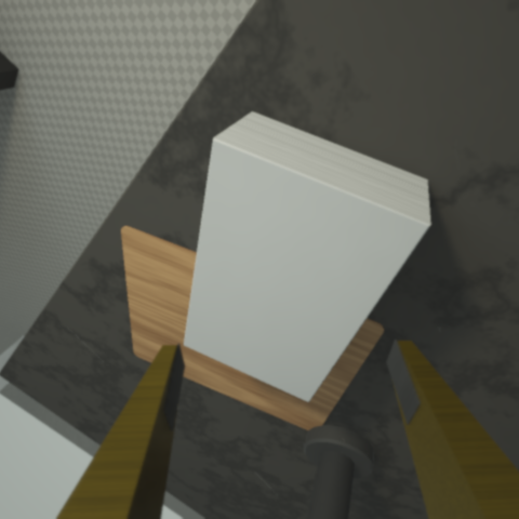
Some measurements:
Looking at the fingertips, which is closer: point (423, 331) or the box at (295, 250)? The box.
